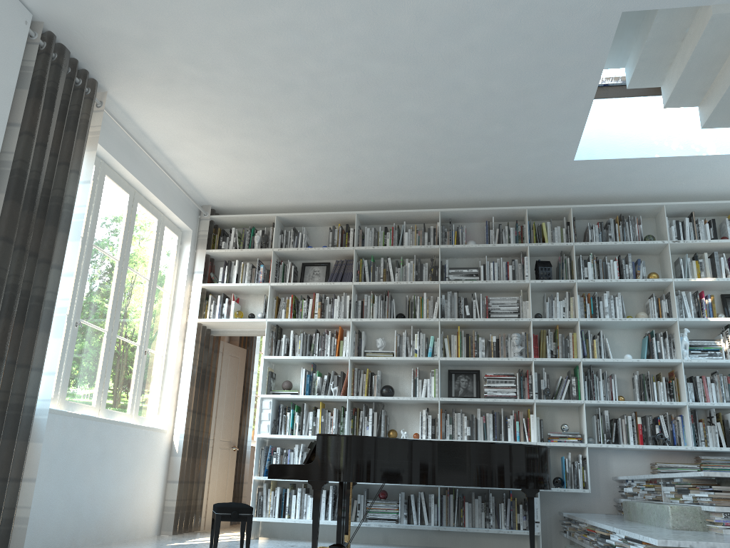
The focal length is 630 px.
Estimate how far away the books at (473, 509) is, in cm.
557.4
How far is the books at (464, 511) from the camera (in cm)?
558.6
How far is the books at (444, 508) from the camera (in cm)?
559.2
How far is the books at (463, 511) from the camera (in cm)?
559.0
